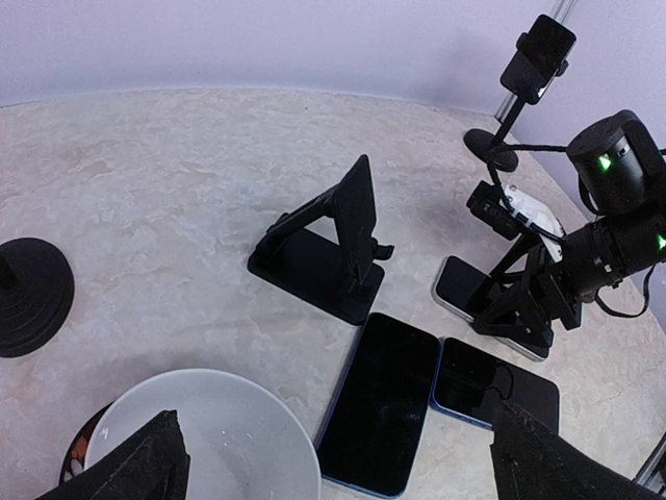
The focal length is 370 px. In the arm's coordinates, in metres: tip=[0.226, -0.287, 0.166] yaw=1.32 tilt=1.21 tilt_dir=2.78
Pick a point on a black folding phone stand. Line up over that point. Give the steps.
Black folding phone stand: at (285, 249)
Going straight down, the gripper lands at: (281, 475)
Gap right in the image ≈ -0.003 m
Gap up in the image ≈ 0.201 m
Image right, in the arm's axes = (cos(yaw), sin(yaw)) = (cos(1.32), sin(1.32)) = (0.248, 0.969)
Image up, in the arm's axes = (-sin(yaw), cos(yaw)) = (-0.969, 0.248)
Move = gap right * image right + gap up * image up = -0.003 * (0.248, 0.969) + 0.201 * (-0.969, 0.248) = (-0.196, 0.047) m
Target = tip + move = (0.226, -0.287) + (-0.196, 0.047) = (0.030, -0.240) m
Length of the move = sqrt((-0.196)^2 + 0.047^2) = 0.202 m
Lined up before the move (within 0.02 m)? 0.202 >= 0.02, so no
